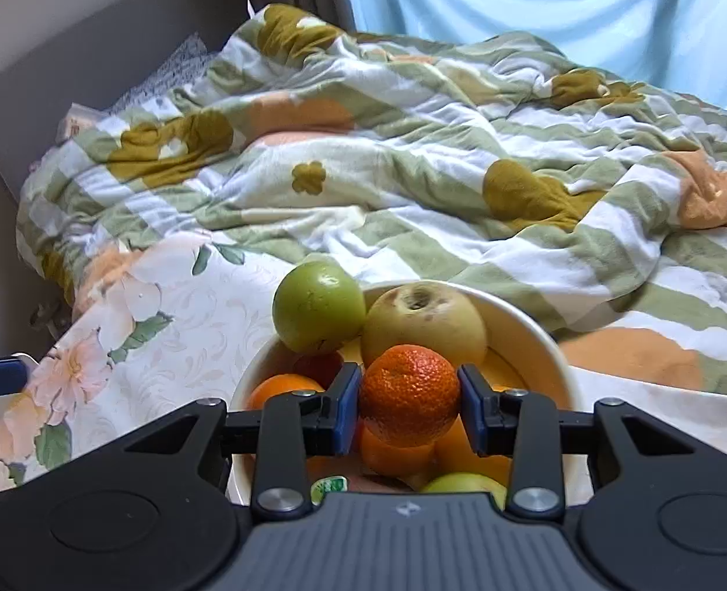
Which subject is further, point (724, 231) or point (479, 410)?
point (724, 231)

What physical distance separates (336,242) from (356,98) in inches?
13.35

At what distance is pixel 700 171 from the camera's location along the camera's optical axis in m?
0.536

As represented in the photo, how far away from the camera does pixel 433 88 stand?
77.7cm

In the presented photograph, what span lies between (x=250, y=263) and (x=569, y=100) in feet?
2.592

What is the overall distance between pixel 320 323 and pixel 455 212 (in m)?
0.450

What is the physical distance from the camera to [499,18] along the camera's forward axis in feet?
3.620

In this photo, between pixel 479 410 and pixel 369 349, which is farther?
pixel 369 349

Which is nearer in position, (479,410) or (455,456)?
(479,410)

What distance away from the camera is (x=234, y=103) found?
86.3cm

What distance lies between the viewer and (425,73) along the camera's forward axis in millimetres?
783

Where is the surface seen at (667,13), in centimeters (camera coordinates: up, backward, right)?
(77.9, -78.9, 82.7)

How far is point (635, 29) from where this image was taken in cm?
88.4

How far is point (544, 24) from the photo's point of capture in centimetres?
103.6

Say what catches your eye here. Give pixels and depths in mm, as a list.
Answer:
- green apple (319, 305): 231 mm
- round white bowl (547, 347): 227 mm
- yellow pear (425, 316): 221 mm
- small round orange mandarin (409, 394): 119 mm

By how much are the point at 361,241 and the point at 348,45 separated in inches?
21.04

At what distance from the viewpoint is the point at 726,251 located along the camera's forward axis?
1.596 feet

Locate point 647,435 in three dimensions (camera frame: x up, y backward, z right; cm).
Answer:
(-3.0, -7.2, 5.7)
